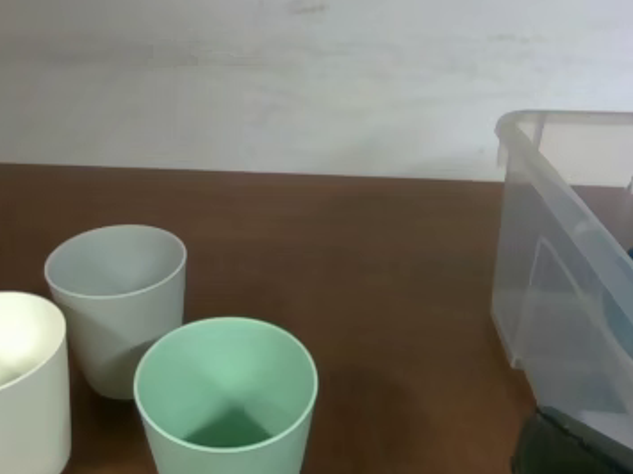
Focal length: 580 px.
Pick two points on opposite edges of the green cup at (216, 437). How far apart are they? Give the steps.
Physical span: about 6.9 cm
Opposite edges: (153, 457), (310, 409)
Span in pixels = sqrt((310 - 153)^2 + (457 - 409)^2) = 164 px
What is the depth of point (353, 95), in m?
0.589
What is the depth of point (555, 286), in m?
0.290
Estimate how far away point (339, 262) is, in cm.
47.2
